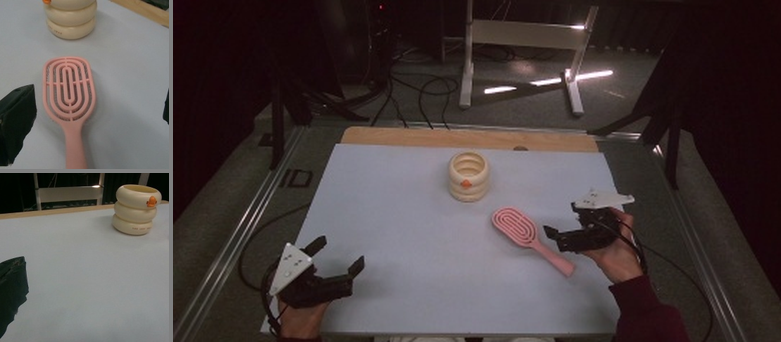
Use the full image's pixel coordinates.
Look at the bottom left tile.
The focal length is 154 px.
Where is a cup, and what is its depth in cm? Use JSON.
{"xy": [136, 210], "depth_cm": 33.7}
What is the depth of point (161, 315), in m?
0.200
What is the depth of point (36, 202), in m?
1.636
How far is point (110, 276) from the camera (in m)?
0.253
